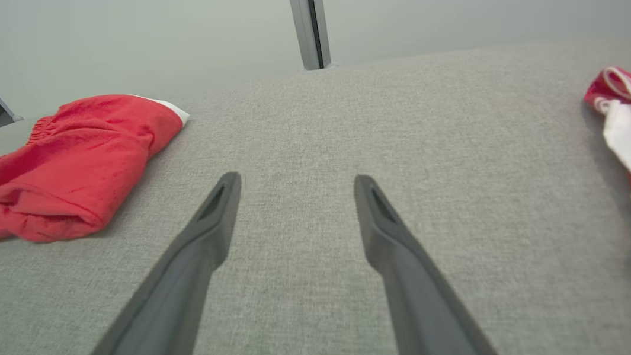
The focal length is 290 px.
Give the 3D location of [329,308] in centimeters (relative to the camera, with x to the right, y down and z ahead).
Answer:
(0.6, 6.3, 14.2)

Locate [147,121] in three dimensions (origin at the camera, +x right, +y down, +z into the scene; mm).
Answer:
(-146, -49, 241)

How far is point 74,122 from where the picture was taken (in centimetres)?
22.0

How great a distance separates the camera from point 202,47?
2.061 feet

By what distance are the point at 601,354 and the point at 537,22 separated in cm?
63.1

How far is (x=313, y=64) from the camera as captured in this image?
64.4cm

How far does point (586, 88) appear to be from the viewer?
0.236 metres

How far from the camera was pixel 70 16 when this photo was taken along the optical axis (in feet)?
1.972

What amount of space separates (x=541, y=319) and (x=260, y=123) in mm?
235

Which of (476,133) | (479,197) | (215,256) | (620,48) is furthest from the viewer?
(620,48)

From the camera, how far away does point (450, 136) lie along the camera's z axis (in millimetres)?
215

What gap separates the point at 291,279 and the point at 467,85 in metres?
0.231

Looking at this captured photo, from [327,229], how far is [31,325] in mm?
187

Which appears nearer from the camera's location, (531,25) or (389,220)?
(389,220)

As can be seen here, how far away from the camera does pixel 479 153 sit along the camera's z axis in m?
0.198

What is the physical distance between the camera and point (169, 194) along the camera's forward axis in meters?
0.218

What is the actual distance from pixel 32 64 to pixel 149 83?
1.096ft

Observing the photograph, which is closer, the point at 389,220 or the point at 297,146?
the point at 389,220

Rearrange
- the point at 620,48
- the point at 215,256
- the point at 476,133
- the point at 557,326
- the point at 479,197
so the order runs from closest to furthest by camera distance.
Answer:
the point at 215,256 → the point at 557,326 → the point at 479,197 → the point at 476,133 → the point at 620,48

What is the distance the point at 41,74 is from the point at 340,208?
0.974 m

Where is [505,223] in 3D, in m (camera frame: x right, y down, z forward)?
(0.101, 0.024, 0.159)

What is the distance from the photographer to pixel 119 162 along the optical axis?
207mm
